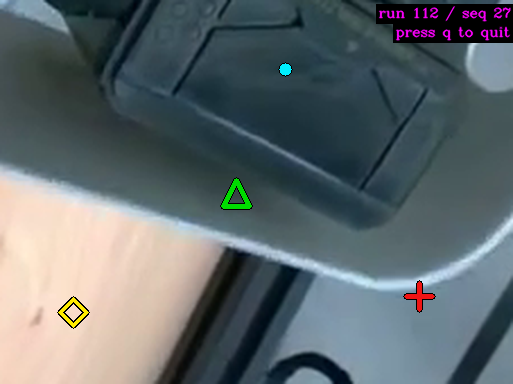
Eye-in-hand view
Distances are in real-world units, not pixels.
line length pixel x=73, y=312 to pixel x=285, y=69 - 132mm
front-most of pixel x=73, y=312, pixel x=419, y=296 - pixel x=73, y=312
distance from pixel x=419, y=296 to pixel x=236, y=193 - 1373mm
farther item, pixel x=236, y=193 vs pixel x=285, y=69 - pixel x=236, y=193
